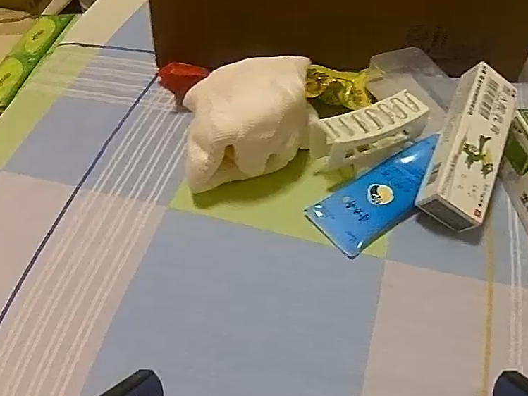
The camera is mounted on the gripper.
> Which side of the image centre is crowded by the white carton at pixel (457, 187), right or left? Return JSON.
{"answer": "right"}
> Which side edge of the image, right or left, would the white carton at pixel (457, 187) reach first if pushed sideways along the shortest route out? Return JSON.
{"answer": "right"}
